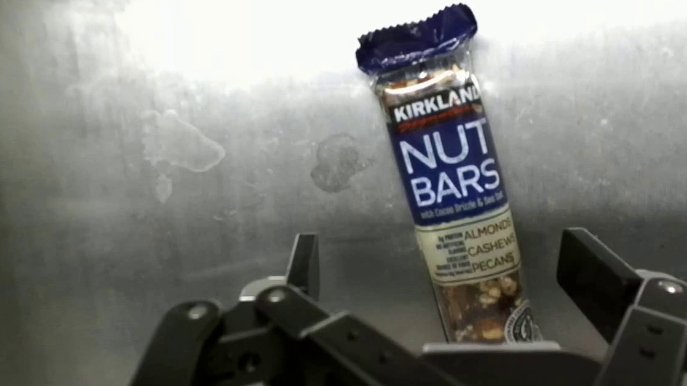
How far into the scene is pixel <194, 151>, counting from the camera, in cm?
18.5
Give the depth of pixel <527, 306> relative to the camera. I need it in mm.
166
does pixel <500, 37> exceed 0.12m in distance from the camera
yep
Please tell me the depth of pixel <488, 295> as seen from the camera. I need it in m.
0.162
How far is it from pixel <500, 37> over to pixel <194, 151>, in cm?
12.7
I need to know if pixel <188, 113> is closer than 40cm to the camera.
yep
